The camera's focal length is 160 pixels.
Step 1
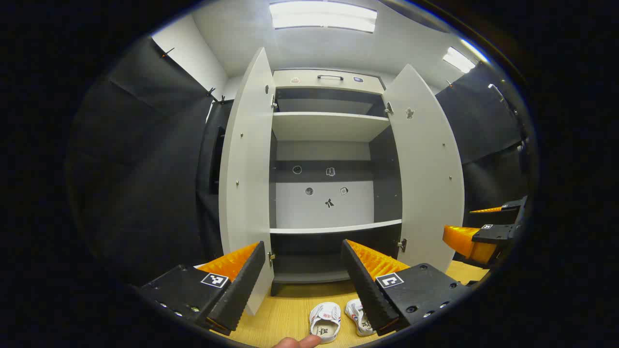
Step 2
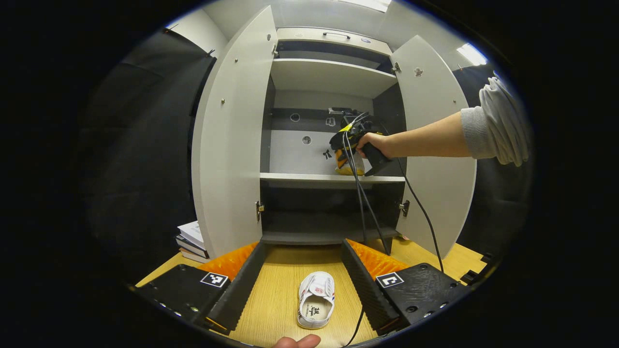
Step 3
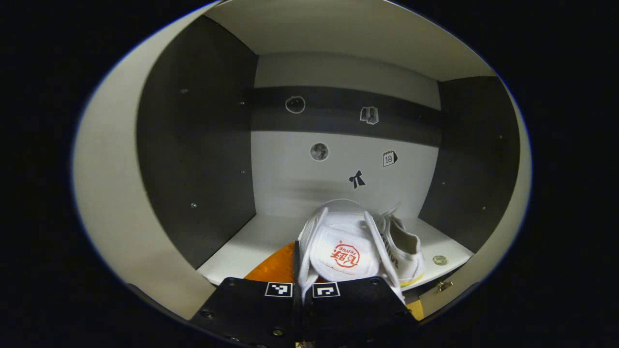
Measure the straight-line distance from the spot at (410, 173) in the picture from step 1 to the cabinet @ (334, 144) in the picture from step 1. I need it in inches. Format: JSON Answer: {"value_in": 16.8}
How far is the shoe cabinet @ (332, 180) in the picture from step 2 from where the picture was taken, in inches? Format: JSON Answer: {"value_in": 15.6}
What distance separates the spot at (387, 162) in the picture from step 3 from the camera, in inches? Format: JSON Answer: {"value_in": 12.7}
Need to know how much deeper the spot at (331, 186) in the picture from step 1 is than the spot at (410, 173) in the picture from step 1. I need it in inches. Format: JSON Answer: {"value_in": 12.1}
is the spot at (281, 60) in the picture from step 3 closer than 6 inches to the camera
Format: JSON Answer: {"value": false}
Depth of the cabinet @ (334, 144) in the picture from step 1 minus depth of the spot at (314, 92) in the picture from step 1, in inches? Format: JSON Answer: {"value_in": 6.8}
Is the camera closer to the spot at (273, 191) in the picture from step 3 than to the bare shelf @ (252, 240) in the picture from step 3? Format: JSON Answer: {"value": false}
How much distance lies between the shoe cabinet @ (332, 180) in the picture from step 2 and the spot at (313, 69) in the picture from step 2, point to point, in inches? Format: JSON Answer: {"value_in": 18.0}
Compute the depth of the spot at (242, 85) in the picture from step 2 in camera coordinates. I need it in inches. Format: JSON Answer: {"value_in": 8.8}
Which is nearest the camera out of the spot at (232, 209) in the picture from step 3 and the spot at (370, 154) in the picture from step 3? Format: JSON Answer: {"value": "spot at (232, 209) in the picture from step 3"}
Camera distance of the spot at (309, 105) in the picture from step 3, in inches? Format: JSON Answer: {"value_in": 11.3}
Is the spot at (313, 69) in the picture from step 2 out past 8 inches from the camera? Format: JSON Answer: {"value": true}
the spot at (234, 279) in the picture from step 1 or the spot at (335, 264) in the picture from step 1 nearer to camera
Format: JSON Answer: {"value": "spot at (234, 279) in the picture from step 1"}
